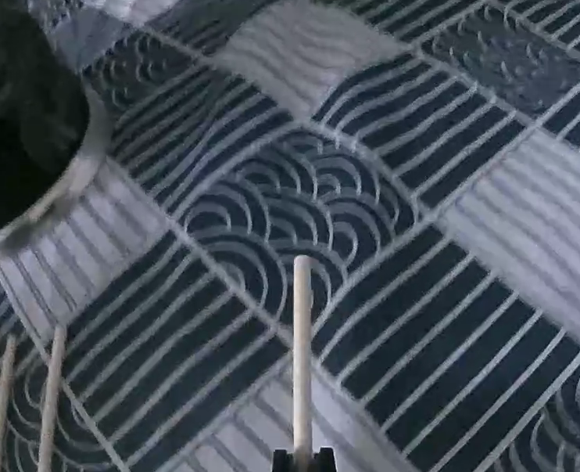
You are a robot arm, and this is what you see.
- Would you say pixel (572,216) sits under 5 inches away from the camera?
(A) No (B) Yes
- A
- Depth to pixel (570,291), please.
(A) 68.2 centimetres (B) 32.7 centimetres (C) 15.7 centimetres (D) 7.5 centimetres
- C
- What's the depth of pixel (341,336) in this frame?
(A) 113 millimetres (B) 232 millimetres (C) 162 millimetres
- C
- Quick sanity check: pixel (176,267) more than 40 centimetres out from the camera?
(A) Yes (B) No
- B
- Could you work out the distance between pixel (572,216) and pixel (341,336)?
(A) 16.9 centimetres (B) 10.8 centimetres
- B
